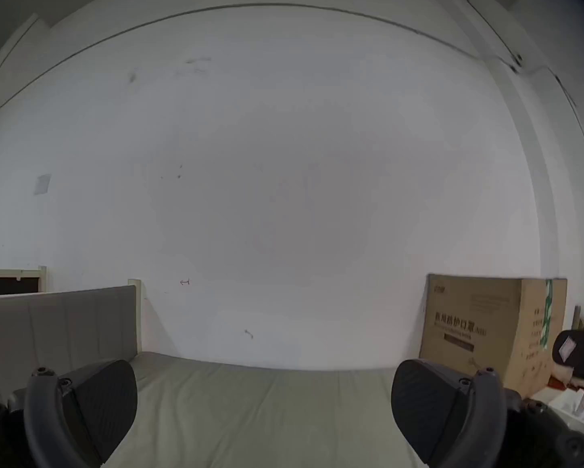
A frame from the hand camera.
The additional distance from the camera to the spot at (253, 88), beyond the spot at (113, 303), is 18 inches.
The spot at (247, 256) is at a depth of 41 inches.
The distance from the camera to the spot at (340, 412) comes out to 24 inches.
